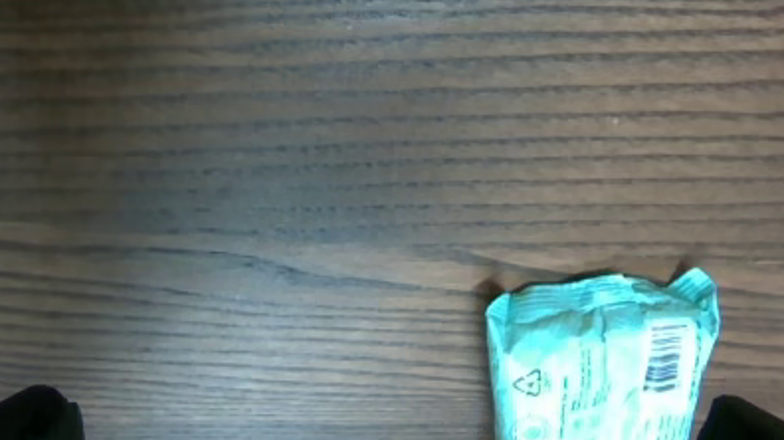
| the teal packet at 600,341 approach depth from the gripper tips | 4 in |
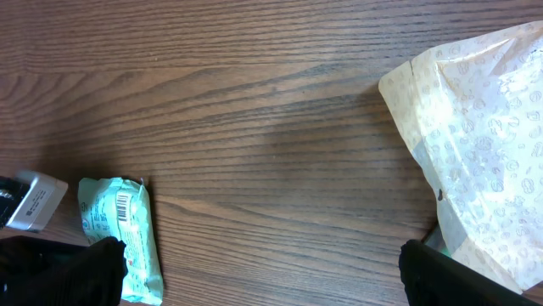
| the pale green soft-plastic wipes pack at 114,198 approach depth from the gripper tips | 5 in |
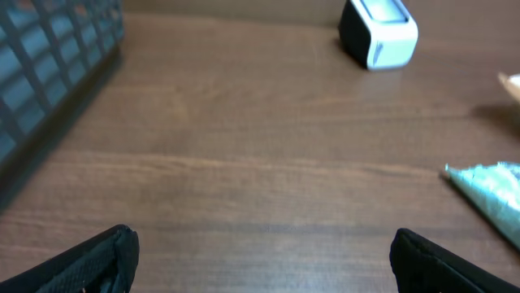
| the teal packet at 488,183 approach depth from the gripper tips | 5 in |
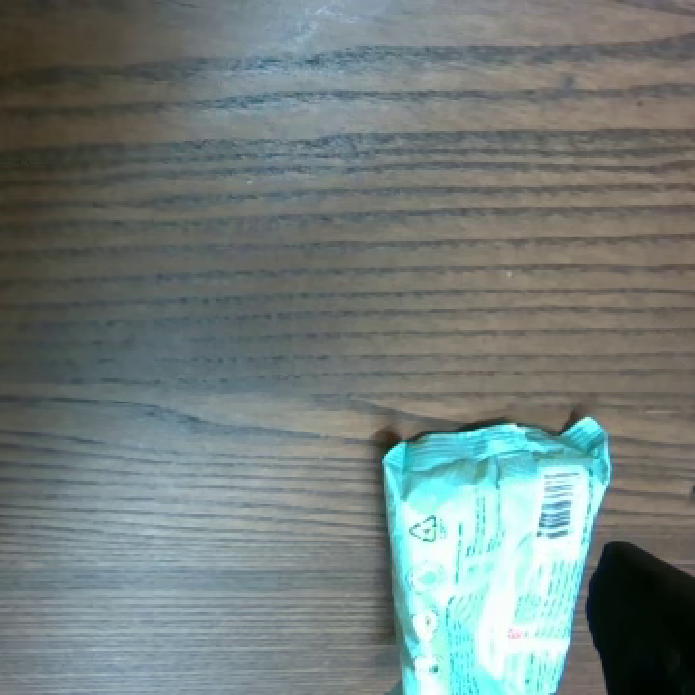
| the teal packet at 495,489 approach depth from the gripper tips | 4 in |
